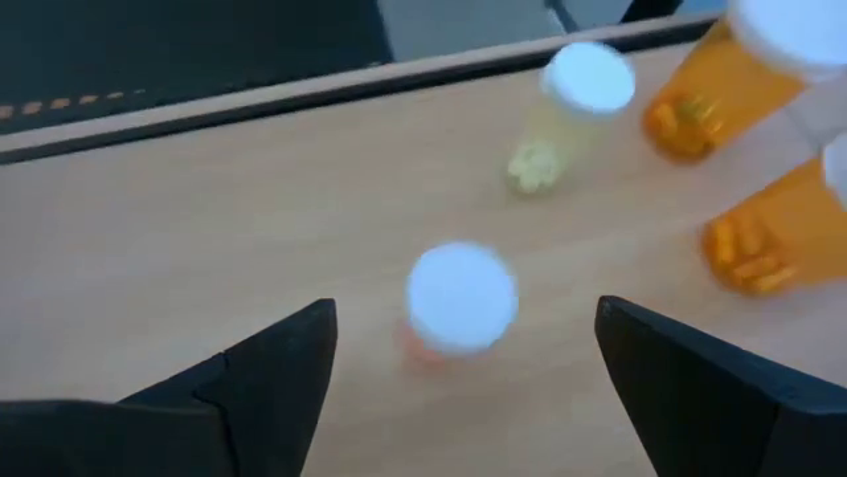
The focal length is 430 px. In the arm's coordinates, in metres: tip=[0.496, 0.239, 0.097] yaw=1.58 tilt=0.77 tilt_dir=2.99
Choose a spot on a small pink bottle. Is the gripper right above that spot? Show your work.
Small pink bottle: pixel (455, 304)
Where the gripper would land: (467, 317)
Gap right in the image ≈ -0.006 m
Gap up in the image ≈ 0.000 m
Image right, in the arm's axes = (cos(yaw), sin(yaw)) = (cos(1.58), sin(1.58)) = (-0.009, 1.000)
Image up, in the arm's axes = (-sin(yaw), cos(yaw)) = (-1.000, -0.009)
Move = gap right · image right + gap up · image up = -0.006 · (-0.009, 1.000) + 0.000 · (-1.000, -0.009) = (0.000, -0.006) m
New position = tip + move = (0.496, 0.239) + (0.000, -0.006) = (0.496, 0.233) m
Distance to move = √(0.000² + (-0.006)²) = 0.006 m
Lined up (within 0.02 m)? 0.006 < 0.02, so yes
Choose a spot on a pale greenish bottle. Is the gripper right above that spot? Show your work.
Pale greenish bottle: pixel (567, 113)
Where the gripper would land: (467, 317)
Gap right in the image ≈ 0.032 m
Gap up in the image ≈ 0.062 m
Image right, in the arm's axes = (cos(yaw), sin(yaw)) = (cos(1.58), sin(1.58)) = (-0.009, 1.000)
Image up, in the arm's axes = (-sin(yaw), cos(yaw)) = (-1.000, -0.009)
Move = gap right · image right + gap up · image up = 0.032 · (-0.009, 1.000) + 0.062 · (-1.000, -0.009) = (-0.062, 0.031) m
New position = tip + move = (0.496, 0.239) + (-0.062, 0.031) = (0.434, 0.270) m
Distance to move = √((-0.062)² + 0.031²) = 0.069 m
Lined up (within 0.02 m)? 0.069 ≥ 0.02, so no
